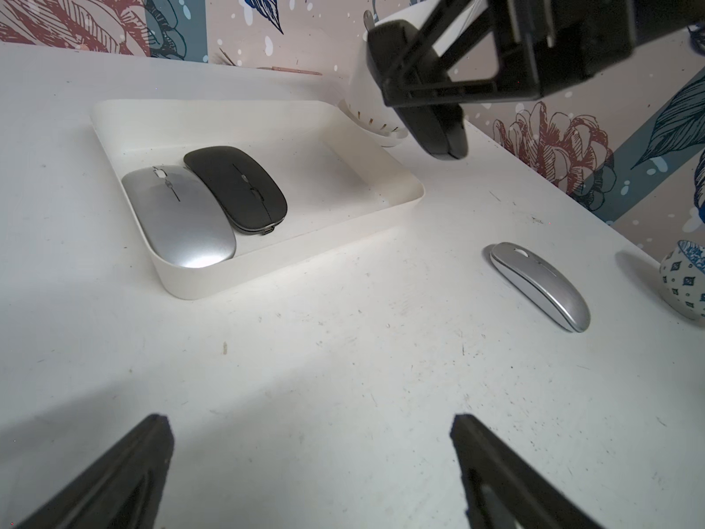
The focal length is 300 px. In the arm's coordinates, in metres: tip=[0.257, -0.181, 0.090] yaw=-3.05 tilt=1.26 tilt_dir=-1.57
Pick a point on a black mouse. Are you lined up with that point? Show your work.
Black mouse: at (249, 195)
Where the gripper would land if it went straight down: (267, 480)
Error right in the picture ≈ -0.042 m
Error up in the picture ≈ 0.182 m
Picture right, in the arm's axes = (cos(yaw), sin(yaw)) = (cos(-3.05), sin(-3.05)) = (-0.996, -0.091)
Picture up, in the arm's axes = (-sin(yaw), cos(yaw)) = (0.091, -0.996)
Move = error right × picture right + error up × picture up = -0.042 × (-0.996, -0.091) + 0.182 × (0.091, -0.996) = (0.058, -0.177) m
Goal = tip + move = (0.257, -0.181) + (0.058, -0.177) = (0.315, -0.358) m
Length of the move = √(0.058² + (-0.177)²) = 0.186 m
Lined up (within 0.02 m)? 0.186 ≥ 0.02, so no
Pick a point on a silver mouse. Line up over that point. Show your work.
Silver mouse: at (525, 269)
Where the gripper would land if it went straight down: (267, 480)
Error right in the picture ≈ 0.253 m
Error up in the picture ≈ 0.185 m
Picture right, in the arm's axes = (cos(yaw), sin(yaw)) = (cos(-3.05), sin(-3.05)) = (-0.996, -0.091)
Picture up, in the arm's axes = (-sin(yaw), cos(yaw)) = (0.091, -0.996)
Move = error right × picture right + error up × picture up = 0.253 × (-0.996, -0.091) + 0.185 × (0.091, -0.996) = (-0.235, -0.207) m
Goal = tip + move = (0.257, -0.181) + (-0.235, -0.207) = (0.022, -0.388) m
Length of the move = √((-0.235)² + (-0.207)²) = 0.313 m
Lined up before the move (within 0.02 m)? 0.313 ≥ 0.02, so no
